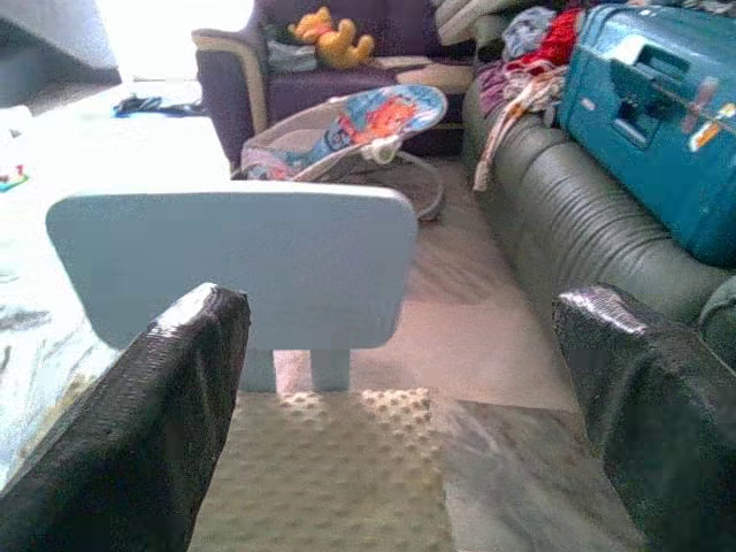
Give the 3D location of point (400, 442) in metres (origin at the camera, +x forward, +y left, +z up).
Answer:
(0.500, -0.035, -0.180)

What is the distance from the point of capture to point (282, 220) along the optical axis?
46.6 cm

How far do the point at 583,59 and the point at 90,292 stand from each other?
1.003 metres

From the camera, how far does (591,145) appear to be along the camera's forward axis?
3.140 feet

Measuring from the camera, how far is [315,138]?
1.556 metres

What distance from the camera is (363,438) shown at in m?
0.501

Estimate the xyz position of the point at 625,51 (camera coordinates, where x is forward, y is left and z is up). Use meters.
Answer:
(0.850, -0.469, 0.405)

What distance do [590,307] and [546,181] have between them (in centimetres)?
99.9

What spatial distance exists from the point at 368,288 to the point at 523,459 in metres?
0.636

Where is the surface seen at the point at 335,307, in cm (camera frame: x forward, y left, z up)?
(51.7, 3.6, -3.8)

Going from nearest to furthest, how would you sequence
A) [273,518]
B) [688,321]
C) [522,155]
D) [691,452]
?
[691,452] < [273,518] < [688,321] < [522,155]

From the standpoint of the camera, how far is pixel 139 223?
459 millimetres

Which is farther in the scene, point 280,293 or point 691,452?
point 280,293

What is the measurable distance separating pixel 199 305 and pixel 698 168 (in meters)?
0.806

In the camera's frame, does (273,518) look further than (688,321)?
No

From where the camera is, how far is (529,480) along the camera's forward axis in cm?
90.2

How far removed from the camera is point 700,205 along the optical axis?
26.66 inches

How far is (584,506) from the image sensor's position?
0.868 metres

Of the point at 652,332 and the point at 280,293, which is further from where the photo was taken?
the point at 280,293

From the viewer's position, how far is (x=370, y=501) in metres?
0.448

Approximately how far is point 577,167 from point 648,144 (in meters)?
0.177

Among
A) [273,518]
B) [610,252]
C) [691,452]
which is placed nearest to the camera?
[691,452]

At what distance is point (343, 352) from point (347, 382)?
0.044m
